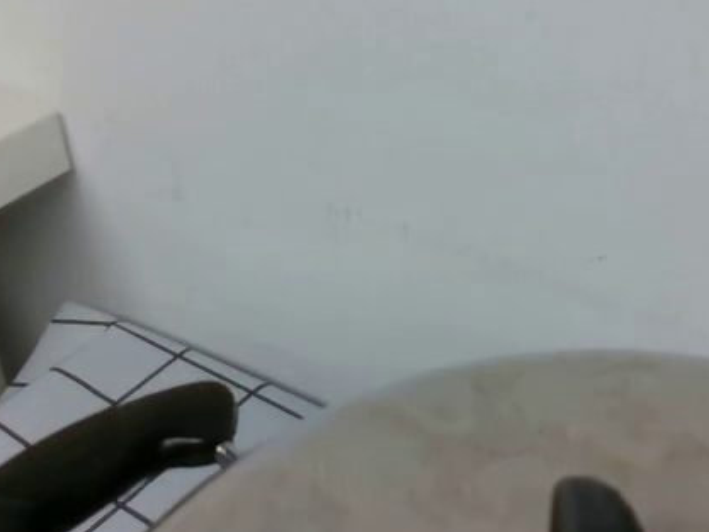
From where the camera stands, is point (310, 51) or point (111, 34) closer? point (310, 51)
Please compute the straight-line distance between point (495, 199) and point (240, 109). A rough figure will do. 13 cm
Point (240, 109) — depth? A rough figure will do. 44 cm
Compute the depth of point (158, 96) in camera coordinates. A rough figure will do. 47 cm
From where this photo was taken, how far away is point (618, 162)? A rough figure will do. 34 cm
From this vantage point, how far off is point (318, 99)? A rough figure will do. 41 cm
